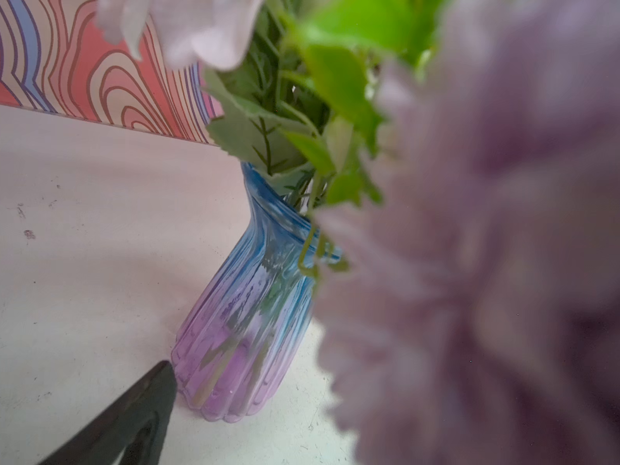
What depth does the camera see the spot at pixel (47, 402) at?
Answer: 189 millimeters.
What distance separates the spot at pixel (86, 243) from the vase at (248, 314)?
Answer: 237 millimeters.
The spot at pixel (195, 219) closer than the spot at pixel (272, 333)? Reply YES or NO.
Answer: NO.
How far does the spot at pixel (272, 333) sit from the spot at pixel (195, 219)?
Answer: 262 millimeters.
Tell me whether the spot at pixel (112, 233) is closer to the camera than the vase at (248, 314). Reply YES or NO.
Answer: NO.
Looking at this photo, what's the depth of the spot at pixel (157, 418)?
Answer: 81 millimeters.
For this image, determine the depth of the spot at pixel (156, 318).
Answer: 263 millimeters.
